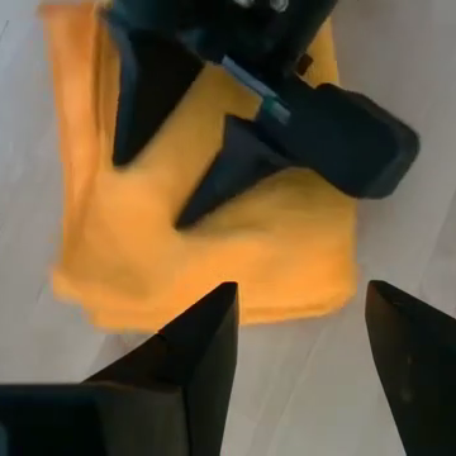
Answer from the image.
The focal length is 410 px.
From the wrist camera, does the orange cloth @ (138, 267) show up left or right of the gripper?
left
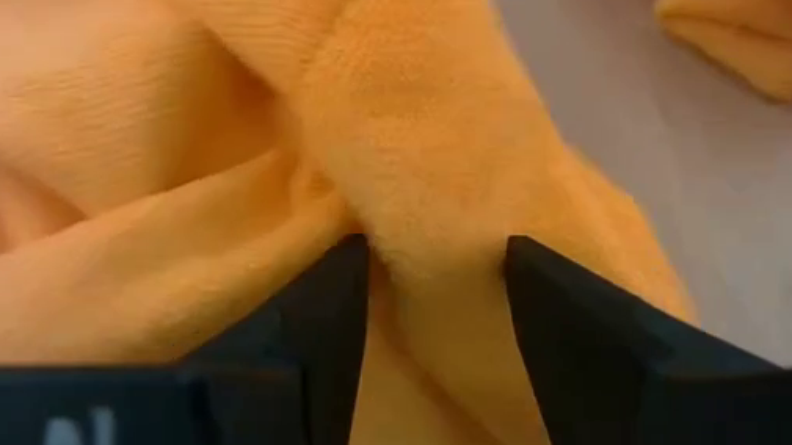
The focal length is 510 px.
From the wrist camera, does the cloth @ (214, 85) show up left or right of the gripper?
left
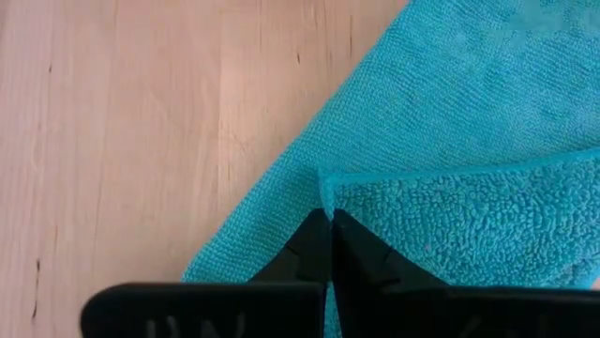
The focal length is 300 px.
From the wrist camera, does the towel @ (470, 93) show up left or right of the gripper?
right
